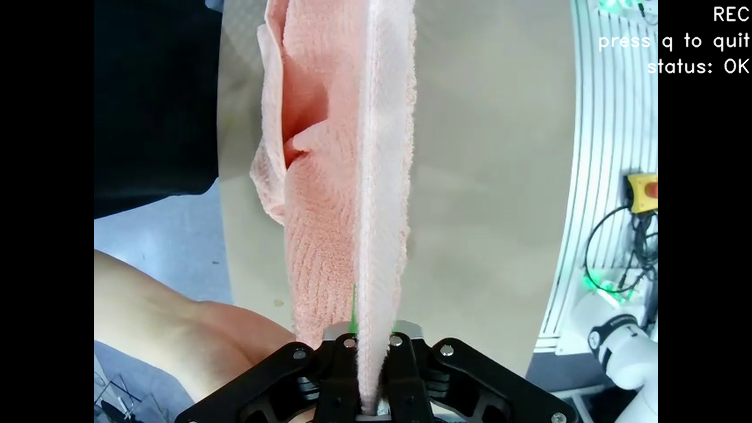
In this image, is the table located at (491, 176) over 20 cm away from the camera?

yes

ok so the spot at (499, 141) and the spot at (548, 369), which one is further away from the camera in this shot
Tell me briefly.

The spot at (548, 369) lies farther out.

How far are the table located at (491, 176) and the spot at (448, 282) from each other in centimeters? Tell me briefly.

roughly 18.7 cm

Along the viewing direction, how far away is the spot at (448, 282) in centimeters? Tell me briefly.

51.9 cm, roughly.

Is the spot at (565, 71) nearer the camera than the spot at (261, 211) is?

yes

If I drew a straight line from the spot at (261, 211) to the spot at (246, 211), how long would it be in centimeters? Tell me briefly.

It comes to 3.1 cm.

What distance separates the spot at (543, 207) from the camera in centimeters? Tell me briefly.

46.7 cm or so.

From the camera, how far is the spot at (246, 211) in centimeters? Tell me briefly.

Somewhere near 53.3 cm.

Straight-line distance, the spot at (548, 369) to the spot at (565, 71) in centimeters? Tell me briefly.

roughly 188.8 cm

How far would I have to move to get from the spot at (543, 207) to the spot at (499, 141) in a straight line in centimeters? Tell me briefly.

They're about 13.0 cm apart.

